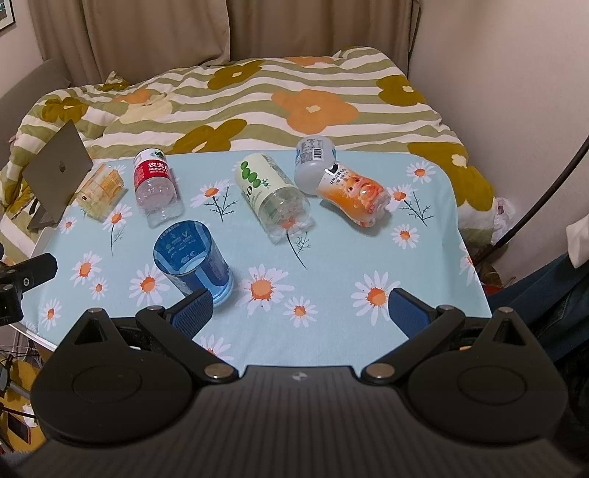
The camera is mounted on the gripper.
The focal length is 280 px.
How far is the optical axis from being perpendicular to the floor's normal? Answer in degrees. 56°
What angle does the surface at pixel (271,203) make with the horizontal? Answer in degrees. 57°
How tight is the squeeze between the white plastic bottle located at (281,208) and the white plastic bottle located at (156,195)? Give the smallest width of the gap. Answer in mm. 93 mm
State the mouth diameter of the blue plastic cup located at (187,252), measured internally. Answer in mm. 59 mm
